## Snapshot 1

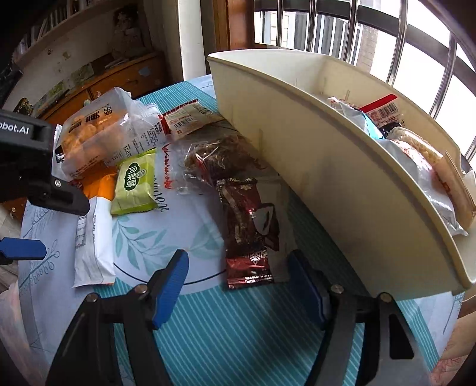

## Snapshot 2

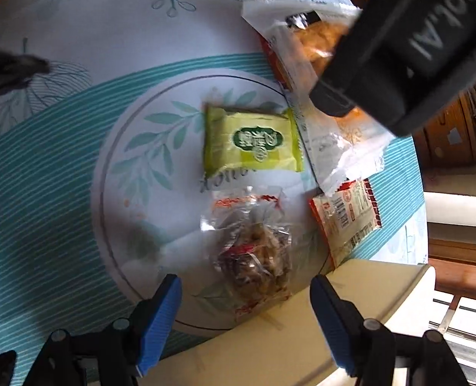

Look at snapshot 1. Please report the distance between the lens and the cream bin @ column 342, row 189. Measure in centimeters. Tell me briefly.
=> Depth: 9.4 cm.
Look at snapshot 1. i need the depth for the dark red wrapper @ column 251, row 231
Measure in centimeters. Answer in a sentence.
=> I'd estimate 12.1 cm.
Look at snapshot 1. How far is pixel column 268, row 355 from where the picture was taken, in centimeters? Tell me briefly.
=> About 8.6 cm.
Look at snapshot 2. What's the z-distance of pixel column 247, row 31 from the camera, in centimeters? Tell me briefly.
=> Estimated at 17.1 cm.
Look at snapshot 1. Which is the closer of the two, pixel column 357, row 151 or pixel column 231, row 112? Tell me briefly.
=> Closer: pixel column 357, row 151
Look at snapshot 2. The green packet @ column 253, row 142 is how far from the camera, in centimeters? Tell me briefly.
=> 15.0 cm from the camera.
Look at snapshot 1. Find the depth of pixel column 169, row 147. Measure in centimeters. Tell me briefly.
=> Maybe 19.7 cm.
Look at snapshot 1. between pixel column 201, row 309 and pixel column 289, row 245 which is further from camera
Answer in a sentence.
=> Pixel column 289, row 245 is further away.
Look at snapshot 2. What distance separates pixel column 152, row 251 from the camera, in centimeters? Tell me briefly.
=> Looks like 13.8 cm.
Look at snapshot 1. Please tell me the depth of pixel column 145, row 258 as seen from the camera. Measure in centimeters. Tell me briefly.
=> Close to 12.5 cm.
